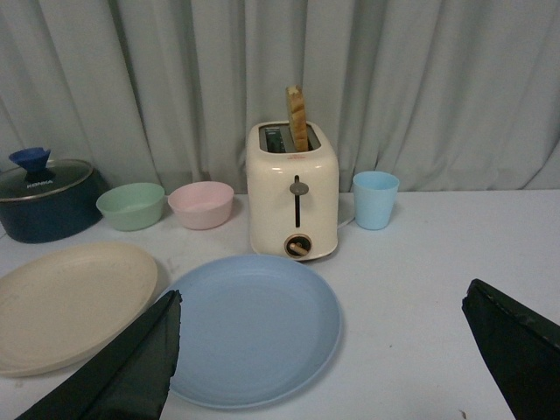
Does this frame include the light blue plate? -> yes
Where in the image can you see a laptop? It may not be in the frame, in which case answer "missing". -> missing
